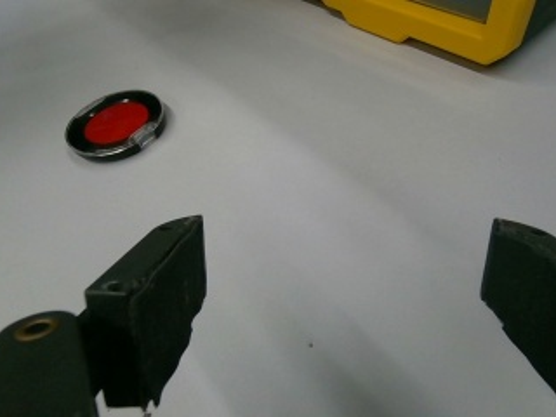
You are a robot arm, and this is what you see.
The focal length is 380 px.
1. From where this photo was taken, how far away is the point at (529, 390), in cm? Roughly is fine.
12cm from the camera.
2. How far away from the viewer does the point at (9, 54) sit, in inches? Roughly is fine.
That's 14in.
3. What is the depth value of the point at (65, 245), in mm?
About 201mm from the camera.
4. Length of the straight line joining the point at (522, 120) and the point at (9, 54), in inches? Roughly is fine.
Estimated: 16in.
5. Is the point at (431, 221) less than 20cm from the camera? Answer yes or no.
Yes.
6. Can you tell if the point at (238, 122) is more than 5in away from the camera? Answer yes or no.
Yes.
